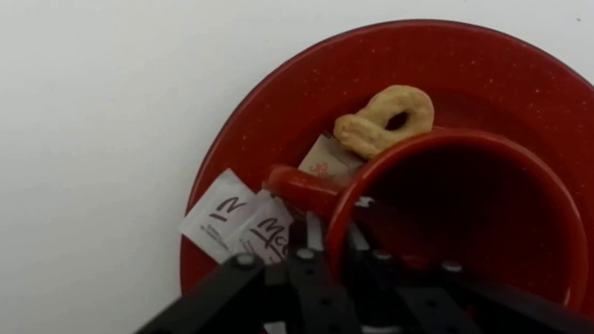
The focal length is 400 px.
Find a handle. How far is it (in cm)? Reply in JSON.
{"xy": [303, 187], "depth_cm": 17.5}
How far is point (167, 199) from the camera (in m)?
0.223
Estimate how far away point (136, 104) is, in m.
0.225
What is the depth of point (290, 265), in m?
0.124
